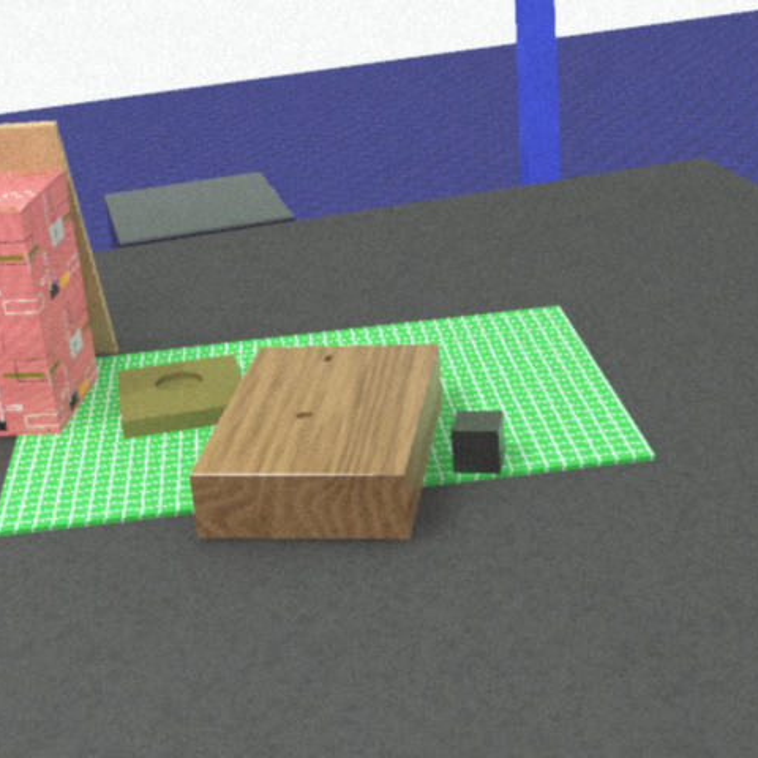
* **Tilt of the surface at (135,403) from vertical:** 90°
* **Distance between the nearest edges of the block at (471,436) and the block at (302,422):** 1.7 cm
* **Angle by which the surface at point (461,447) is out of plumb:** 0°
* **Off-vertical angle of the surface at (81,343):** 0°
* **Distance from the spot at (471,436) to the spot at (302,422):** 9.9 cm
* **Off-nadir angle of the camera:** 67°
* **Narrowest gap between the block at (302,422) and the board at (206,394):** 0.4 cm
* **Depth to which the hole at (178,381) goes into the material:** 0.5 cm
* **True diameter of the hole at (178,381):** 3.3 cm
